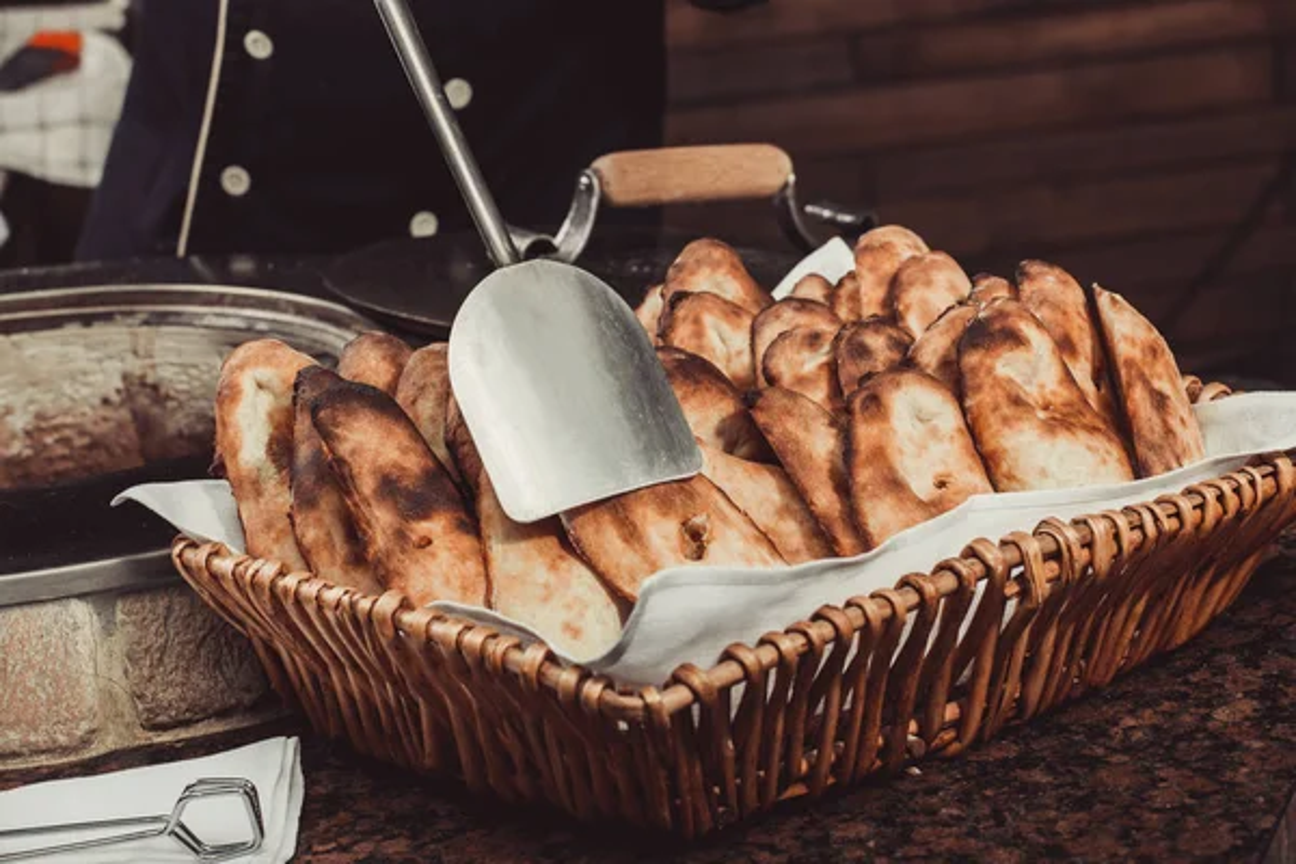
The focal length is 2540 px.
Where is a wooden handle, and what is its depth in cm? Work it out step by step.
Location: (692, 173)
Opposite edges: (599, 180), (791, 169)
Apparent size = sqrt((791 - 599)**2 + (180 - 169)**2) = 192 px
Real size ~ 14.0 cm
Depth = focal length * real size / apparent size = 2540 * 14.0 / 192 = 185.2 cm
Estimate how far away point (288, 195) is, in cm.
220.5
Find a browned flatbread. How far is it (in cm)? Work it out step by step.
Location: (536, 567)
Opposite edges: (446, 433), (599, 653)
Apparent size = sqrt((599 - 446)**2 + (653 - 433)**2) = 268 px
Real size ~ 12.9 cm
Depth = focal length * real size / apparent size = 2540 * 12.9 / 268 = 122.3 cm
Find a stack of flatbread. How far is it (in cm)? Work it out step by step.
Location: (752, 409)
Opposite edges: (243, 504), (1176, 366)
Apparent size = sqrt((1176 - 243)**2 + (504 - 366)**2) = 943 px
Real size ~ 48.4 cm
Depth = focal length * real size / apparent size = 2540 * 48.4 / 943 = 130.4 cm
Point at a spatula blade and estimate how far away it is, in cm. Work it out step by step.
Location: (564, 392)
Opposite edges: (484, 279), (631, 489)
Apparent size = sqrt((631 - 484)**2 + (489 - 279)**2) = 256 px
Real size ~ 12.7 cm
Depth = focal length * real size / apparent size = 2540 * 12.7 / 256 = 126.0 cm
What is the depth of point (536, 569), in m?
1.23
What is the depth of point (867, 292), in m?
1.52
